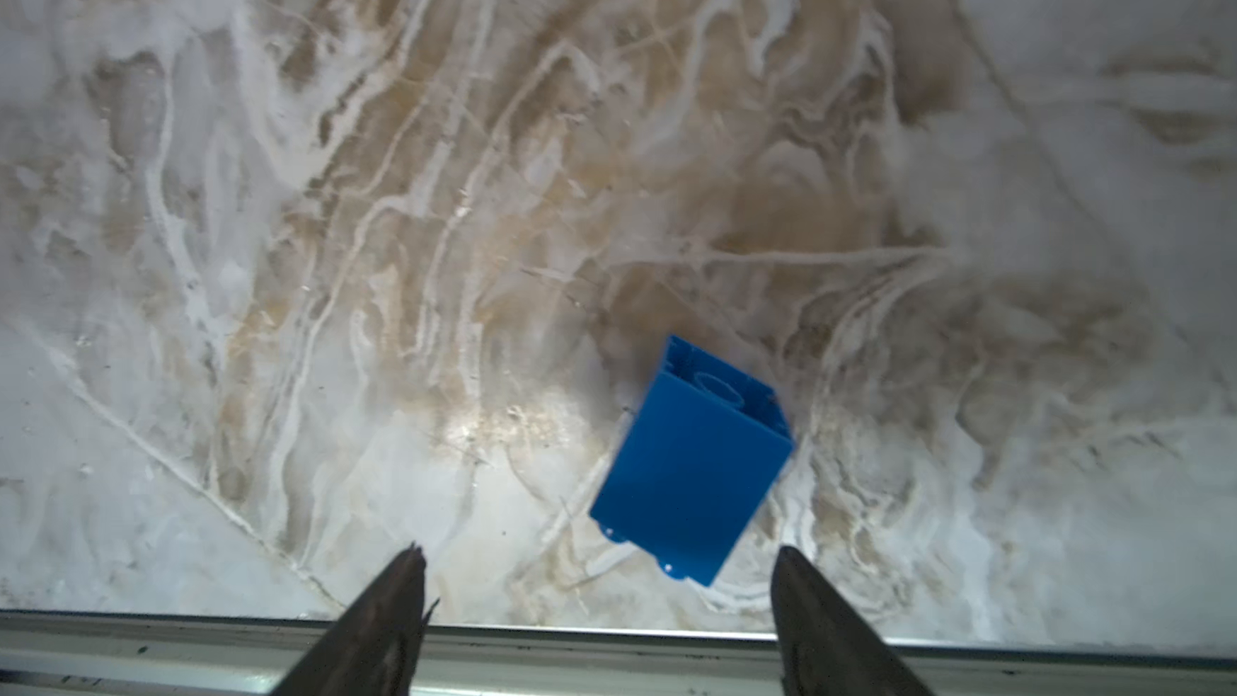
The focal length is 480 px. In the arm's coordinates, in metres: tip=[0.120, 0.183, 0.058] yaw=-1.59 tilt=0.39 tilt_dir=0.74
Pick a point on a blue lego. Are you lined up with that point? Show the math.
Blue lego: at (705, 450)
Going straight down, the gripper lands at: (613, 524)
Gap right in the picture ≈ 0.021 m
Gap up in the picture ≈ 0.018 m
Picture right, in the arm's axes = (cos(yaw), sin(yaw)) = (cos(-1.59), sin(-1.59)) = (-0.019, -1.000)
Picture up, in the arm's axes = (-sin(yaw), cos(yaw)) = (1.000, -0.019)
Move = gap right × picture right + gap up × picture up = 0.021 × (-0.019, -1.000) + 0.018 × (1.000, -0.019) = (0.018, -0.021) m
Target = tip + move = (0.120, 0.183) + (0.018, -0.021) = (0.138, 0.162) m
Distance to move = √(0.018² + (-0.021)²) = 0.028 m
Lined up (within 0.02 m)? 0.028 ≥ 0.02, so no
